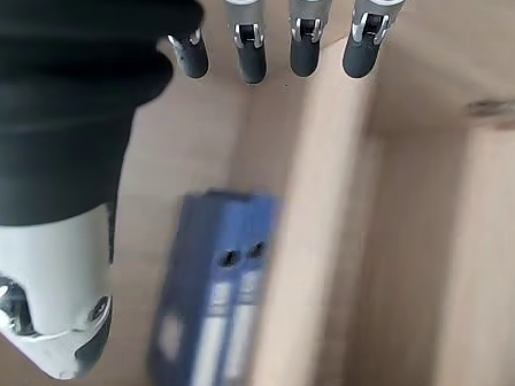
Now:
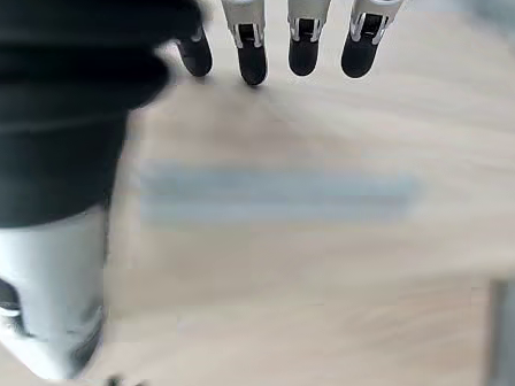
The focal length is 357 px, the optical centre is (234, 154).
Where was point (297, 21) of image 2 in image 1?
on the gripper
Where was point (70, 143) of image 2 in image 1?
on the gripper
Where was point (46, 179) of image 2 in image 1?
on the gripper
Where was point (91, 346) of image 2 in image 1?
on the gripper
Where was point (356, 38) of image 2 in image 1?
on the gripper
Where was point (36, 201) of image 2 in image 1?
on the gripper
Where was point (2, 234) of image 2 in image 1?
on the gripper
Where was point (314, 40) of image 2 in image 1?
on the gripper
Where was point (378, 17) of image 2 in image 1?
on the gripper
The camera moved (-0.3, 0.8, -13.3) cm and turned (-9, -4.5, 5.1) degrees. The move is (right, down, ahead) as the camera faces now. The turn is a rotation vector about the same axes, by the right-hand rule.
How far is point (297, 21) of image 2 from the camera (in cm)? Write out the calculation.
Same point in image 1: it moves with the camera, so can't triangulate
Depth ≈ 14.0 cm
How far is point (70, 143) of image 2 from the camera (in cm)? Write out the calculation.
Same point in image 1: it moves with the camera, so can't triangulate
Depth ≈ 5.3 cm
